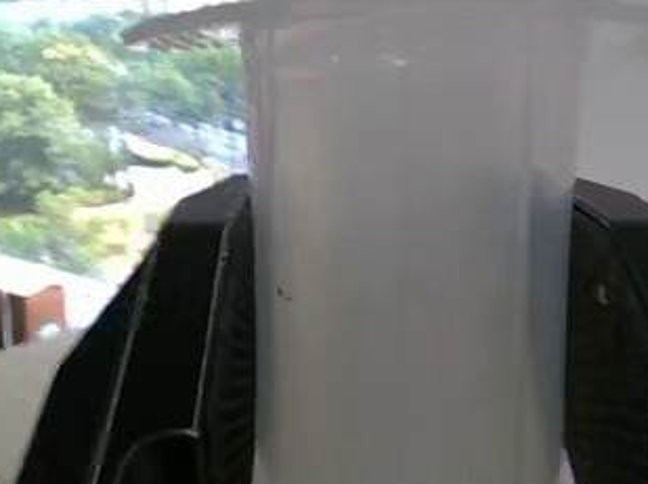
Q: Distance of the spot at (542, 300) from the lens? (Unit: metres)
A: The range from the camera to the spot at (542, 300) is 0.083 meters.
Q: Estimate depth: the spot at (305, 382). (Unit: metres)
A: The spot at (305, 382) has a depth from the camera of 0.086 meters.
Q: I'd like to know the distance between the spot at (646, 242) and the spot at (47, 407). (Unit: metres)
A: The actual distance between the spot at (646, 242) and the spot at (47, 407) is close to 0.052 meters.
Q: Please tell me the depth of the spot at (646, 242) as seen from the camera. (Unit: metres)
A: The camera is separated from the spot at (646, 242) by 0.075 meters.
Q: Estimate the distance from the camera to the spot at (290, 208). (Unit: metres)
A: The camera sees the spot at (290, 208) at a depth of 0.083 meters.
